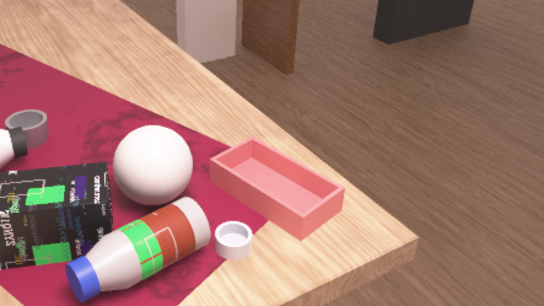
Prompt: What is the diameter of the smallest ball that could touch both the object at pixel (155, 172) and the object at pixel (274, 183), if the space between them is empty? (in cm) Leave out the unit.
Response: 2.2

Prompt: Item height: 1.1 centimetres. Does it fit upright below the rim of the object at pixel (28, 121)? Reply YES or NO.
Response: YES

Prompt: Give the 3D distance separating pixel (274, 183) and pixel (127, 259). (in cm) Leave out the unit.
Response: 18.3

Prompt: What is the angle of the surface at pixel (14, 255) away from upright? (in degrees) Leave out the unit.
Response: 0

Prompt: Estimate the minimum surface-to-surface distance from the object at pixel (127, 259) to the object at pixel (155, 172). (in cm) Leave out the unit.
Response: 1.5

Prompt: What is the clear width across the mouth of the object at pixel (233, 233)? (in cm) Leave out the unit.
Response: 2.5

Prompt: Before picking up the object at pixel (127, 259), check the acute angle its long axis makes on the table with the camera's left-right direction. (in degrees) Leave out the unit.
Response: 43

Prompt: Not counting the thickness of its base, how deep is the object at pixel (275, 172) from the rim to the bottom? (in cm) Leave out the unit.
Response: 2.2

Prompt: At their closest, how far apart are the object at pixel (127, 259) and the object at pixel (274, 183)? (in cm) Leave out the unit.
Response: 6.4

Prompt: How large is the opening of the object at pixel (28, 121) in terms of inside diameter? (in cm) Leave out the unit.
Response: 3.5

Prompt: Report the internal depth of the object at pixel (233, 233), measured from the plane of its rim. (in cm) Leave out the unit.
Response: 1.1

